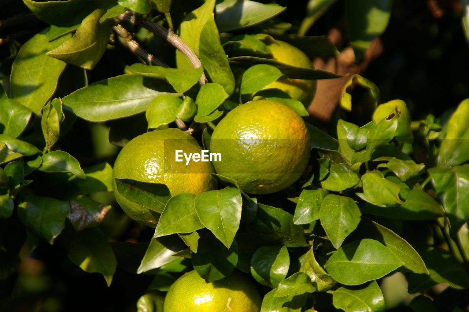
Question: From this vantage point, how far off is the unripe citrus fruit @ x=160, y=169?
1: 730 mm
2: 367 mm
3: 2893 mm
4: 1453 mm
Answer: 2

Question: So is the thin branch @ x=170, y=40 further from the camera than 600 mm, would you say?
1: No
2: Yes
Answer: 1

Question: camera to the brown branch @ x=137, y=47 distance pls
1: 746 mm
2: 415 mm
Answer: 2

Question: How much distance separates the camera from the green leaf @ x=114, y=97?
1: 882 mm
2: 184 mm
3: 402 mm
4: 1933 mm
Answer: 3

